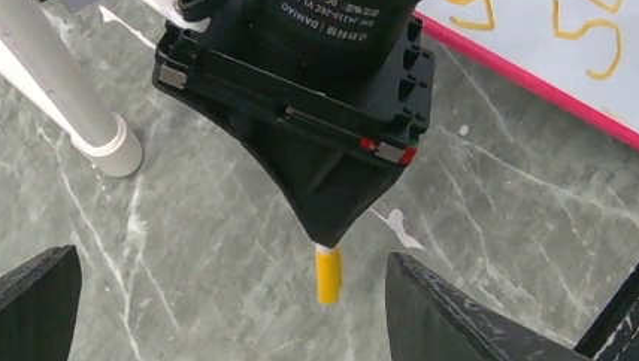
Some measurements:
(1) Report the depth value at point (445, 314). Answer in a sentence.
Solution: Point (445, 314) lies at roughly 106 millimeters from the camera.
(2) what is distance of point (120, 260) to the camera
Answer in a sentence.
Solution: Measured from the camera, point (120, 260) is 429 millimeters away.
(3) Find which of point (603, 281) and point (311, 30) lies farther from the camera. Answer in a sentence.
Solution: For point (603, 281) versus point (311, 30), the deeper object is point (603, 281).
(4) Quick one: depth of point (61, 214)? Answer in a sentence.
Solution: The range from the camera to point (61, 214) is 446 millimeters.
